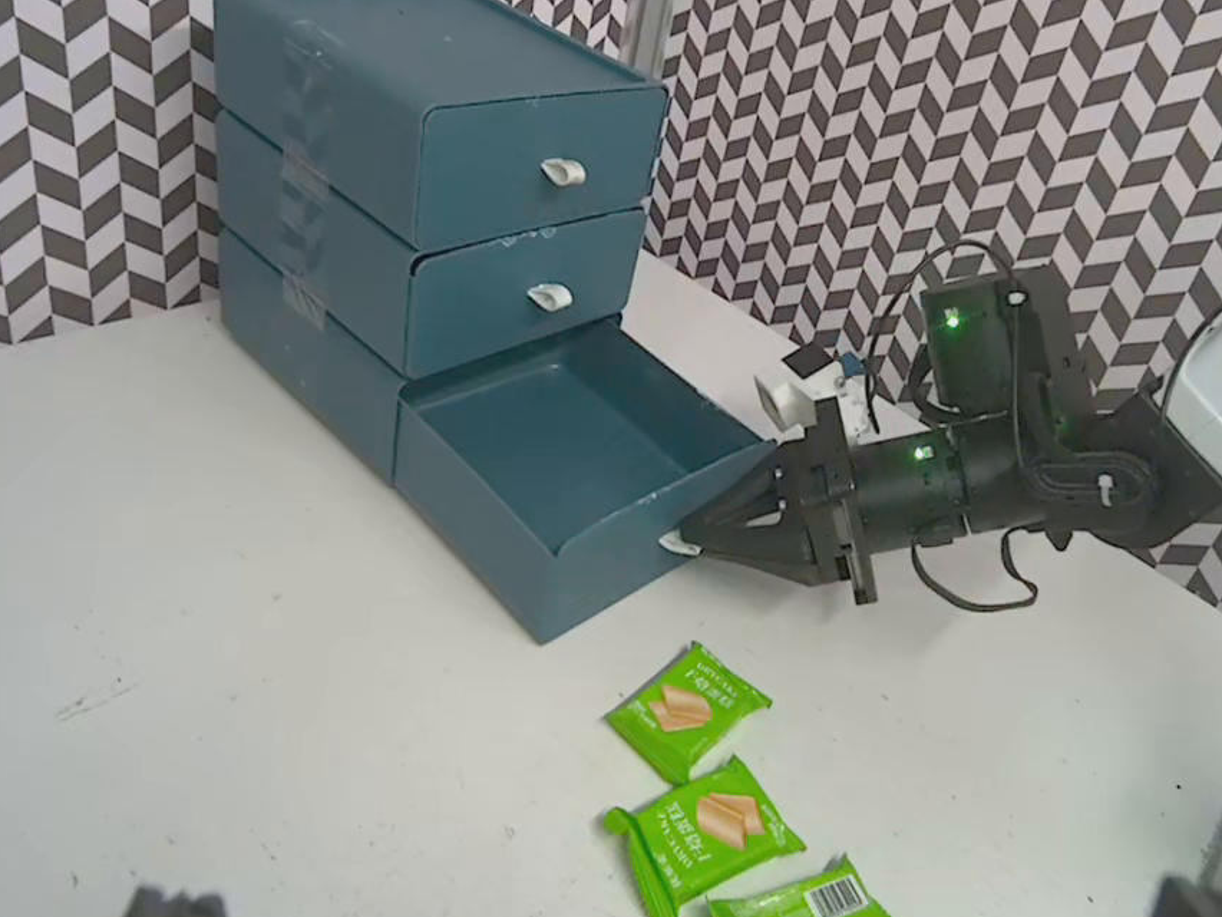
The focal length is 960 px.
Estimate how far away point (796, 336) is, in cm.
94.2
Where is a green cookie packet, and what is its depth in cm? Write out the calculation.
Position in the image: (677, 716)
Endpoints: (640, 754), (730, 673)
Apparent span = sqrt((730 - 640)**2 + (754 - 673)**2) = 121 px
Real span ~ 6.5 cm
Distance from the camera = focal length * real span / apparent span = 960 * 6.5 / 121 = 51.6 cm
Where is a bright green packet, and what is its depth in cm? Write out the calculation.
Position in the image: (706, 830)
Endpoints: (634, 870), (766, 796)
Apparent span = sqrt((766 - 634)**2 + (870 - 796)**2) = 151 px
Real span ~ 7.1 cm
Distance from the camera = focal length * real span / apparent span = 960 * 7.1 / 151 = 45.1 cm
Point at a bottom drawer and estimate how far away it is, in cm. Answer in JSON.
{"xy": [562, 447], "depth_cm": 65.4}
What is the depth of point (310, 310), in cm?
59.7
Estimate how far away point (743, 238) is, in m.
0.952
